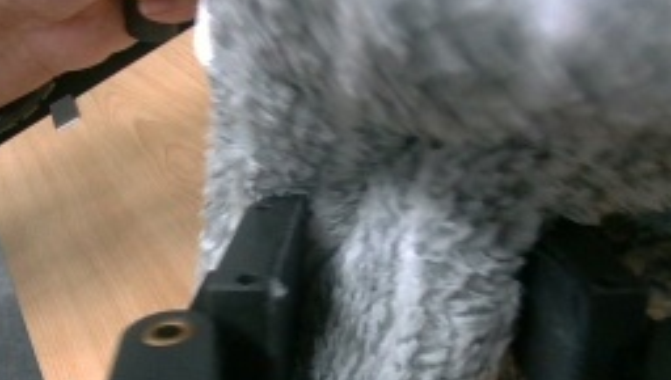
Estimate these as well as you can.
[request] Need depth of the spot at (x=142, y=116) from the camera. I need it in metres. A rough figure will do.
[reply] About 0.43 m from the camera.
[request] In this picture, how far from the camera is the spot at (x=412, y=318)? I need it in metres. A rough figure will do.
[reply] Looks like 0.08 m.
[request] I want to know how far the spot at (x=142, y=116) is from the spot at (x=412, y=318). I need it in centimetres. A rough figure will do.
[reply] It's about 39 cm.
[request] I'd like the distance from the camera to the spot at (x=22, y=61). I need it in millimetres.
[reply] It's 244 mm away.
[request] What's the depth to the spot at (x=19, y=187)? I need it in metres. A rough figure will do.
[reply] Around 0.41 m.
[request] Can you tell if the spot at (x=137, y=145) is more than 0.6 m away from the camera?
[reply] no
